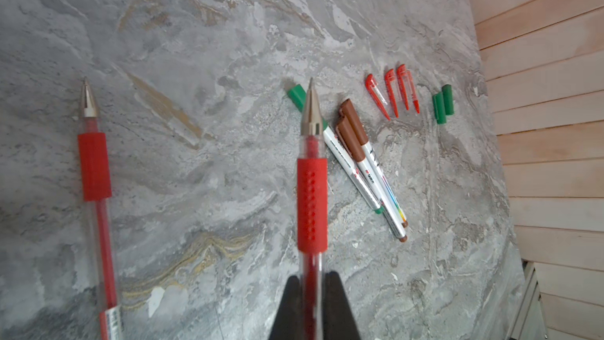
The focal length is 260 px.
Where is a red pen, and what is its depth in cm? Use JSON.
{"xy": [93, 153], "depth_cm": 12.3}
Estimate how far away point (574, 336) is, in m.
0.578
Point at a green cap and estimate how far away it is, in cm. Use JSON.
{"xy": [297, 96], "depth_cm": 20.4}
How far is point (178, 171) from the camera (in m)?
0.153
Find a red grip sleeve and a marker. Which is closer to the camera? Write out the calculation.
Red grip sleeve: pixel (310, 168), depth: about 7.8 cm
Marker: pixel (344, 128), depth: about 23.4 cm
Compare the depths: 7.8 < 23.4
Answer: red grip sleeve
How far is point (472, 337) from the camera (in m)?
0.365
